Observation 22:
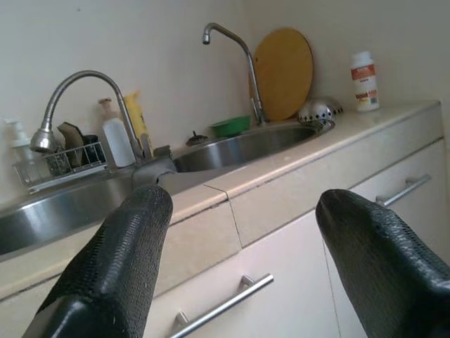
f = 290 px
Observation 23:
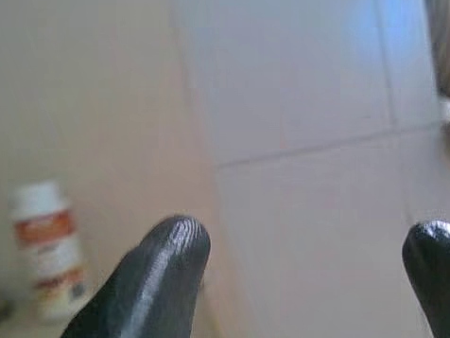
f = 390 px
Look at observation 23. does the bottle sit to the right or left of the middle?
Left

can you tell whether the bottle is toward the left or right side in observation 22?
Right

